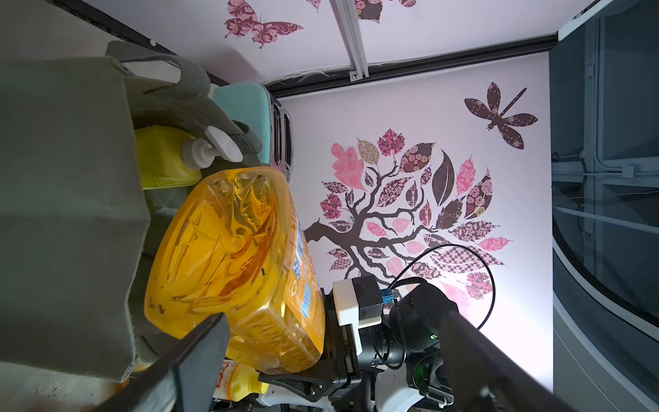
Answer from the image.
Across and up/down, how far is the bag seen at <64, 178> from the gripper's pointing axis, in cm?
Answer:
18.3 cm left and 2.8 cm up.
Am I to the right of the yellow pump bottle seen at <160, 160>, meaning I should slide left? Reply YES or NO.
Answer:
YES.
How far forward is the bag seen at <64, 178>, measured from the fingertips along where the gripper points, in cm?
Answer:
Approximately 8.4 cm.
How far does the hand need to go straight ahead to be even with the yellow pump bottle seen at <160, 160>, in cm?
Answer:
Approximately 19.7 cm.
